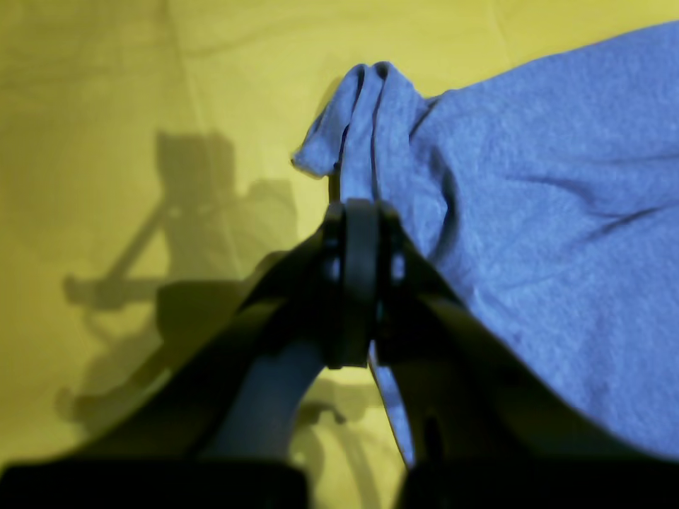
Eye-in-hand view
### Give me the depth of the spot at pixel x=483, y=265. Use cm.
That's 23.0 cm.

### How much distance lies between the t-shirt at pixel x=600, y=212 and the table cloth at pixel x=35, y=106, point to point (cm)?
Estimated: 35.2 cm.

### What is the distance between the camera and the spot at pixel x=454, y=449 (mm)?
That's 71 mm.

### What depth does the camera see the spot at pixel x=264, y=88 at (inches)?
9.4 in or so.

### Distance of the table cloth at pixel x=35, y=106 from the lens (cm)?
About 22.4 cm.

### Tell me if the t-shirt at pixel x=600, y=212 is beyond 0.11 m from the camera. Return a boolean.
True

